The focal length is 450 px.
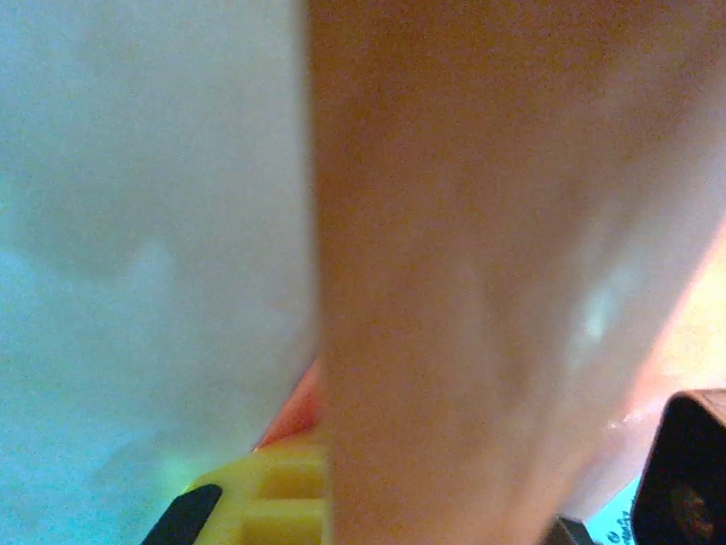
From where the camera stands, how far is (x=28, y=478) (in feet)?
0.17

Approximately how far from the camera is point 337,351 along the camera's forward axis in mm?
74

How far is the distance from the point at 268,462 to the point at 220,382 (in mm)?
18

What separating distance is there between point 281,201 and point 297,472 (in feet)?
0.14

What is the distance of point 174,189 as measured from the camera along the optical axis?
0.05 meters

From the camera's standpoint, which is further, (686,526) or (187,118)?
(686,526)

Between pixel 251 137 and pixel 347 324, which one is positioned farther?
pixel 347 324

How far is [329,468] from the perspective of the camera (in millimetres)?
72

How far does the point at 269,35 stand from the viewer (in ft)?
0.15

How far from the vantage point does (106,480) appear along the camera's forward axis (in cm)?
5.8

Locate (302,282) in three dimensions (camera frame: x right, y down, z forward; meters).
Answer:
(-0.008, 0.001, 0.064)

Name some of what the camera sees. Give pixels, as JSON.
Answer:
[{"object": "paper", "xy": [477, 285]}]

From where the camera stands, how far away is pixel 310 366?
7.4 cm

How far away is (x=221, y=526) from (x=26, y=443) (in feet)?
0.08

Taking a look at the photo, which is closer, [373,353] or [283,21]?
[283,21]

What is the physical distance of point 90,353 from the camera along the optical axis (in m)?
0.05

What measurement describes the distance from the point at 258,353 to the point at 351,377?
0.062ft

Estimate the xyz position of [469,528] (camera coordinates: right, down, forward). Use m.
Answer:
(0.016, 0.035, 0.061)
